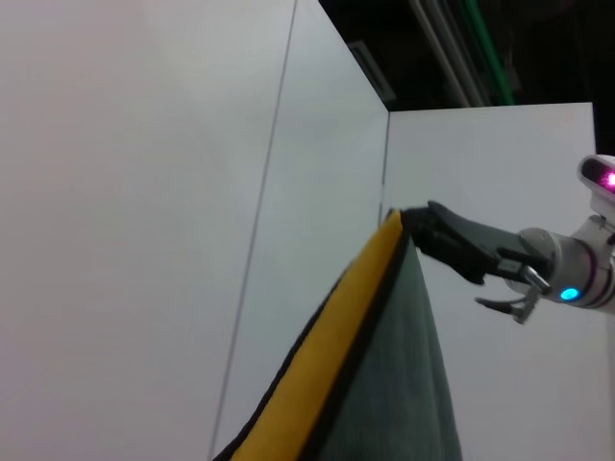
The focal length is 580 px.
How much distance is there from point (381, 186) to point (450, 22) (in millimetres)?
1657

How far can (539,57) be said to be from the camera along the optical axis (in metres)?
3.077

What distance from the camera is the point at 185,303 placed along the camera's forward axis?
0.568 m

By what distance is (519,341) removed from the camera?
0.908 meters

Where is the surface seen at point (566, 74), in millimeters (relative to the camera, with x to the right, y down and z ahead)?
(1420, -852, 3167)

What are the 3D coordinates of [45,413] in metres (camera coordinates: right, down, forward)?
(-0.179, 0.127, 0.415)

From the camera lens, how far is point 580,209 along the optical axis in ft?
3.329

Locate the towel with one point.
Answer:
(404,384)

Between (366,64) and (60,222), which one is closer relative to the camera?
(60,222)

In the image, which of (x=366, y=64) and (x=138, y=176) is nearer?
(x=138, y=176)

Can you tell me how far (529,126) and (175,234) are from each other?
0.838m

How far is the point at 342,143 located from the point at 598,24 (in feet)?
8.158

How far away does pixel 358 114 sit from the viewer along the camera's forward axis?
1.056m

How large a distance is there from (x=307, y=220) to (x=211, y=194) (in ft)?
0.782

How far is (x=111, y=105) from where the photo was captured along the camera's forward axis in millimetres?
491

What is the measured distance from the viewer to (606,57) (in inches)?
119.74

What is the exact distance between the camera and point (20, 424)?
396mm

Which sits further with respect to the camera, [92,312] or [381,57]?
[381,57]
